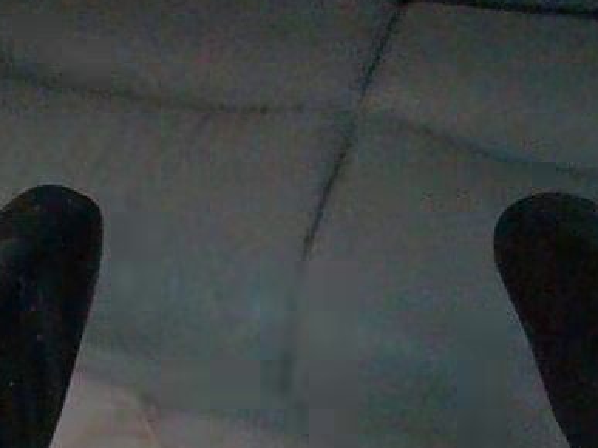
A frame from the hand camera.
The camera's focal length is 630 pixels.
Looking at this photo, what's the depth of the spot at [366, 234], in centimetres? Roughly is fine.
50cm
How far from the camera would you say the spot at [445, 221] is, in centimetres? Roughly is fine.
51cm
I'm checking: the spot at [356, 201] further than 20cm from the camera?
yes
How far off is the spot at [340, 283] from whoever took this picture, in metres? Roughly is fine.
0.48m
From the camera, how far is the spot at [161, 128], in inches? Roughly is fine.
24in
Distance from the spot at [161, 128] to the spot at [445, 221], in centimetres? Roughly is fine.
28cm
